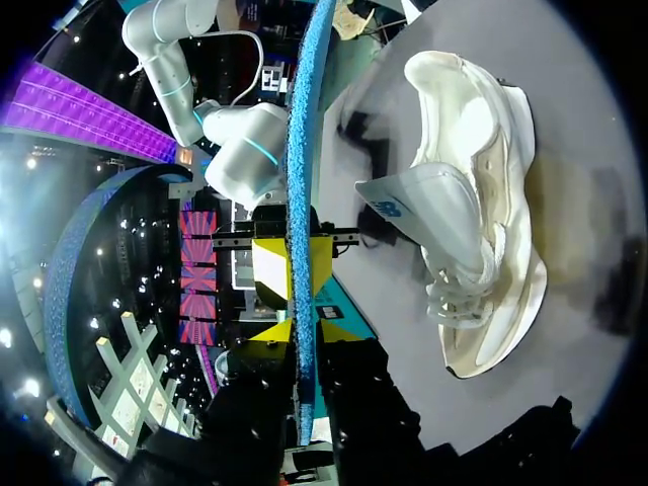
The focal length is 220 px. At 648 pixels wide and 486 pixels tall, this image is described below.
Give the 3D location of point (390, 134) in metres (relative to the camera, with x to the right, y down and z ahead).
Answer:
(0.140, -0.204, 0.350)

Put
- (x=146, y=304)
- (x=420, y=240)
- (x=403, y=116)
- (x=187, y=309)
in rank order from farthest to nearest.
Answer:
1. (x=187, y=309)
2. (x=146, y=304)
3. (x=403, y=116)
4. (x=420, y=240)

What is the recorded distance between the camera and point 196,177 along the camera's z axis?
18.878 ft

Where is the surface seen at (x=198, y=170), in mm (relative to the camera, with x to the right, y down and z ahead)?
(-3660, -2240, 5718)

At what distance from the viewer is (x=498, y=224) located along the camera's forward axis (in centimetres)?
8.8

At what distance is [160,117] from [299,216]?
676.6 cm

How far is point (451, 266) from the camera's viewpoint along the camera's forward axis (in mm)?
112

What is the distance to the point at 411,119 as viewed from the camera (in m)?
0.285

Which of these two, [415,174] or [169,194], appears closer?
[415,174]

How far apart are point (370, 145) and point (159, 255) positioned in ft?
22.937

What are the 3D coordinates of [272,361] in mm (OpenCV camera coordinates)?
(-16, 45, 71)

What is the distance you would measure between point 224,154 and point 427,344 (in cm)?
42.3

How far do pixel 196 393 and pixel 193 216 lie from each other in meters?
6.127

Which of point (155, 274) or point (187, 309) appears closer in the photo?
point (155, 274)

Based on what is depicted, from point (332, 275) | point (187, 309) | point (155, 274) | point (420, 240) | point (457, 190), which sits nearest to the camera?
point (457, 190)

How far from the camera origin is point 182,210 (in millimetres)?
5813

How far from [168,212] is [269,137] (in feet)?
23.323

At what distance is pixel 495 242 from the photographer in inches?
3.48

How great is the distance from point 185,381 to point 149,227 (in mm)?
5150

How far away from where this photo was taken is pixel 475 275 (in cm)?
9.8

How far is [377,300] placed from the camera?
0.401m

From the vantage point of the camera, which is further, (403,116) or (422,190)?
(403,116)

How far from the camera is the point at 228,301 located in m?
6.443
